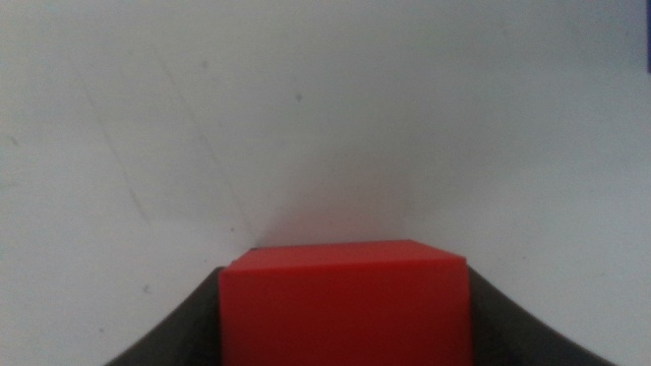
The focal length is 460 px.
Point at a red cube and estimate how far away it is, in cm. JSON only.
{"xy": [360, 304], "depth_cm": 9.5}
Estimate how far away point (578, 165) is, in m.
0.166
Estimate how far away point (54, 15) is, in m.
0.138
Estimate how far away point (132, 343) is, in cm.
14.0
